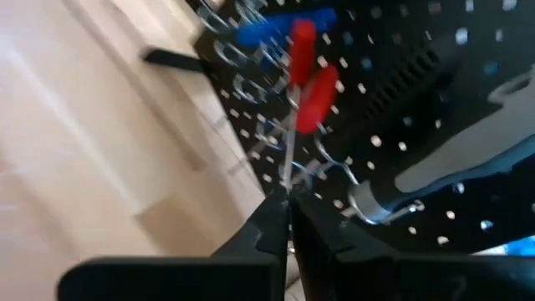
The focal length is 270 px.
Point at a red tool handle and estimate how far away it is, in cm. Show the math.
Location: (318, 96)
Opposite edges: (302, 92), (331, 106)
Span in pixels = √((331 − 302)² + (106 − 92)²) = 32 px
True span ≈ 1.9 cm
Distance from the camera = focal length × true span / span in pixels = 270 × 1.9 / 32 = 16.0 cm
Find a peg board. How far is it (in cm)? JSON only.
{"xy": [381, 25], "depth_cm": 19.3}
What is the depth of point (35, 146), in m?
0.174
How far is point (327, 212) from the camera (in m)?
0.078
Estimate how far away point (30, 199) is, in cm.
15.7
